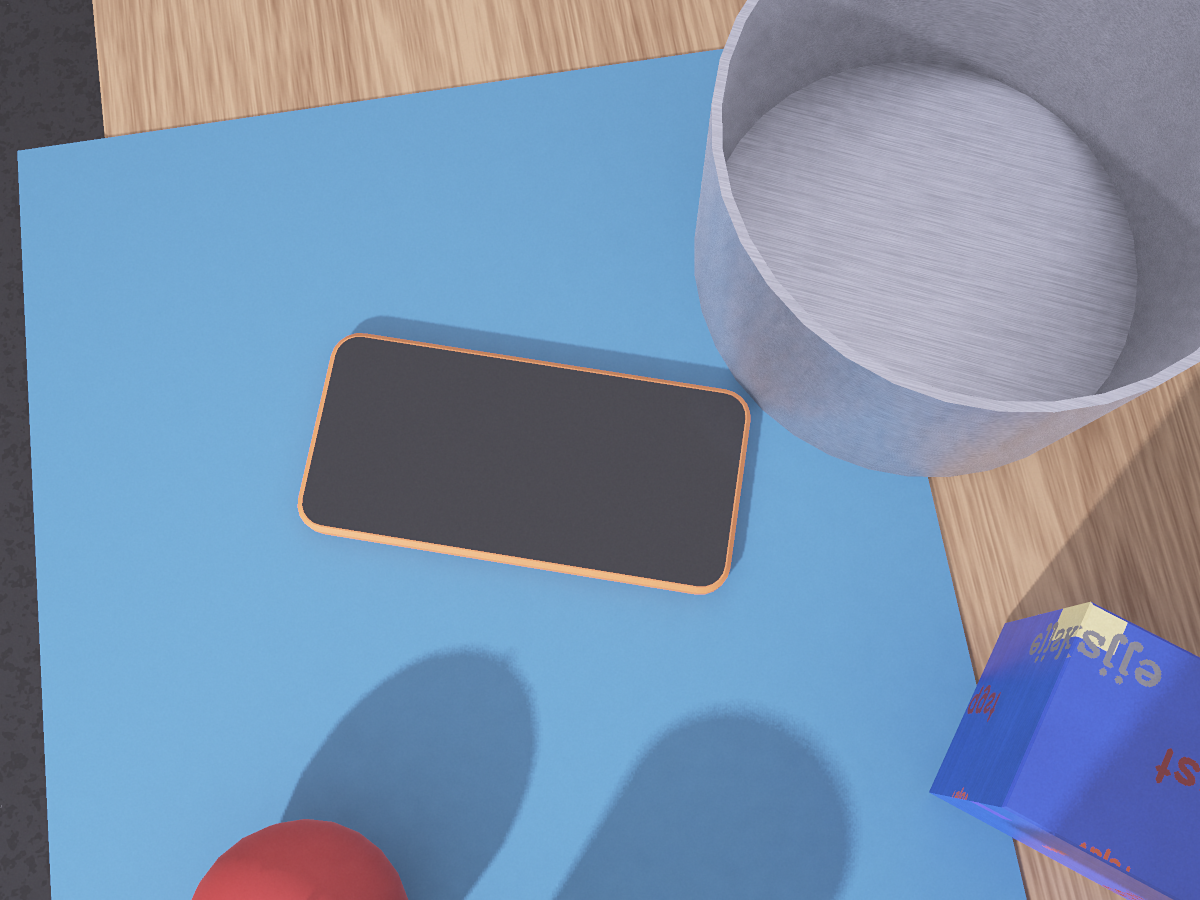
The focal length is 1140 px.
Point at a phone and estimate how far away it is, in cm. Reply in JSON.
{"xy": [527, 463], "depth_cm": 39.5}
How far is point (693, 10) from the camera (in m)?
0.45
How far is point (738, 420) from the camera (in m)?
0.40
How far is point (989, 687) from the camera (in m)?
0.37
